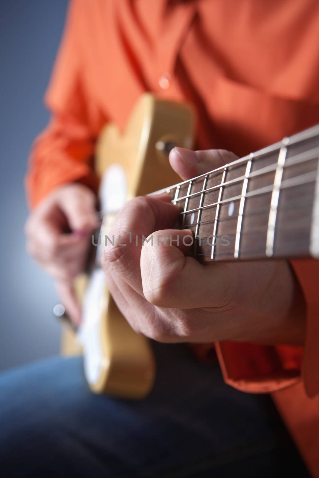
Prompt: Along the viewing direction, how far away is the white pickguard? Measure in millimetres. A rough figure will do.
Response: 571 mm

